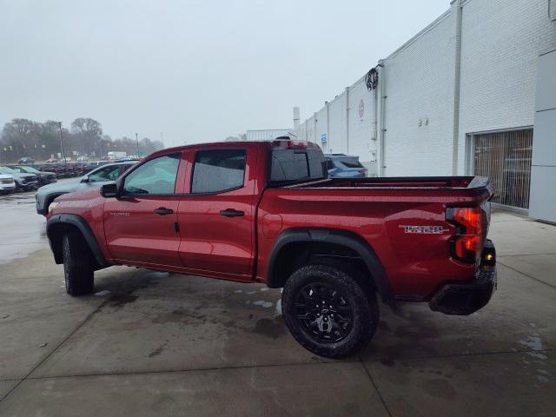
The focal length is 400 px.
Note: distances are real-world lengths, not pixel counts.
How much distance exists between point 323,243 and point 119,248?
2463mm

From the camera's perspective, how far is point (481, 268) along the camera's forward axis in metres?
3.24

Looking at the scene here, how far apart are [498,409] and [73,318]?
4.02 m

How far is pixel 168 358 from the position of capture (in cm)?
343

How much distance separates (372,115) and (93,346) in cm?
1869

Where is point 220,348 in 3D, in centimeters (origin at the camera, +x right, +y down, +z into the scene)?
(-51, 124, 358)

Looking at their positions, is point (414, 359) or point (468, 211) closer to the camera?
point (468, 211)

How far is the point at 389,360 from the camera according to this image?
3299mm

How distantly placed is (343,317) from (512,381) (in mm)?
1287

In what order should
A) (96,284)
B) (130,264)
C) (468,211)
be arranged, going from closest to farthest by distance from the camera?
(468,211)
(130,264)
(96,284)

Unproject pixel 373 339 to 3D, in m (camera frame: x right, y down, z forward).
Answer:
(0.87, 1.20, 3.69)

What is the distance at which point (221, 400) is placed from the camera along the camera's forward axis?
111 inches

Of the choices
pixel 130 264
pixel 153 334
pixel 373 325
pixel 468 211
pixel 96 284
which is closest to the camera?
pixel 468 211

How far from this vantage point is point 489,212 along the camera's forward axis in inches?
140

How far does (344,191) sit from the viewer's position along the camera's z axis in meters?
3.14

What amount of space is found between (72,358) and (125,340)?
1.54 ft

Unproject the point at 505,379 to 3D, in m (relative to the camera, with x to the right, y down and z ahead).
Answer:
(1.68, 1.26, 2.98)

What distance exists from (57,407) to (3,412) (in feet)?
1.16

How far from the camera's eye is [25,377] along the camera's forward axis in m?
3.19

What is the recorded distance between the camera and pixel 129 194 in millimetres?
4438

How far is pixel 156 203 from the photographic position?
13.8 feet

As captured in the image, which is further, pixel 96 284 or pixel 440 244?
pixel 96 284
